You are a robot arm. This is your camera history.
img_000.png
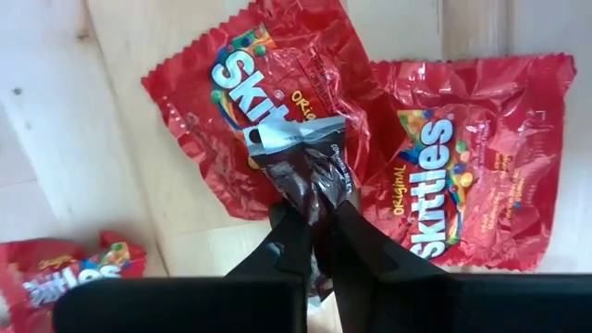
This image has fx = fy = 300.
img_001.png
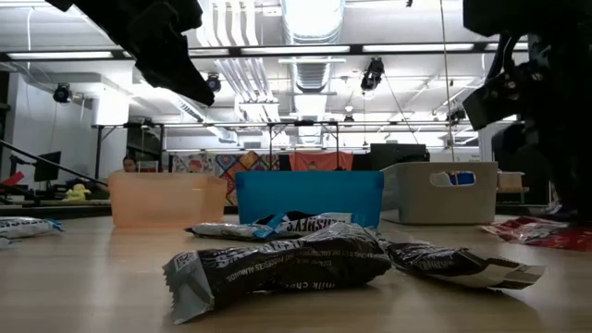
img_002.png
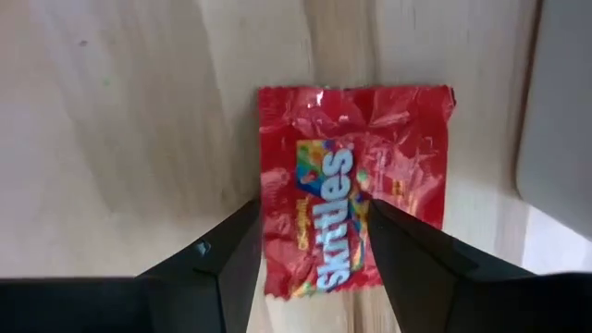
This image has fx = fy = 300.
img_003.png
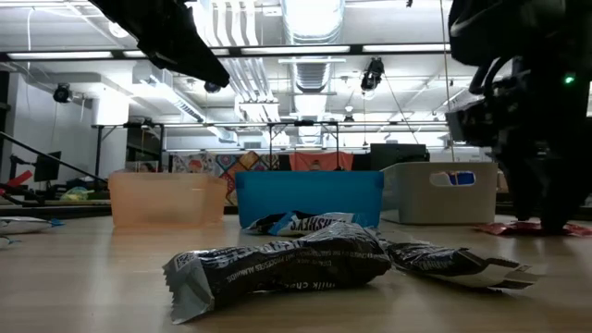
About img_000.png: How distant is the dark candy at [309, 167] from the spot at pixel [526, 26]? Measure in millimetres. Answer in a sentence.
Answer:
Going straight from the spot at pixel [526, 26] to the dark candy at [309, 167] covers 89 millimetres.
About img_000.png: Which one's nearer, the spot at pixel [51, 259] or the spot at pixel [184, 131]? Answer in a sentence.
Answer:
Of the spot at pixel [51, 259] and the spot at pixel [184, 131], the camera is closer to the spot at pixel [184, 131].
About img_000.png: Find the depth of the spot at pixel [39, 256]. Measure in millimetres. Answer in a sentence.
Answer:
Along the camera's viewing axis, the spot at pixel [39, 256] is 129 millimetres out.
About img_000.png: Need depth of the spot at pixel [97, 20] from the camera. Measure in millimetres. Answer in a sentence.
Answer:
The camera's distance to the spot at pixel [97, 20] comes out to 105 millimetres.
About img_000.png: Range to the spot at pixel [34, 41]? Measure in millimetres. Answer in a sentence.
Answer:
Measured from the camera, the spot at pixel [34, 41] is 108 millimetres away.
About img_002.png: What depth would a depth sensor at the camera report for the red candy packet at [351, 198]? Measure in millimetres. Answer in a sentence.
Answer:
Along the camera's viewing axis, the red candy packet at [351, 198] is 106 millimetres out.
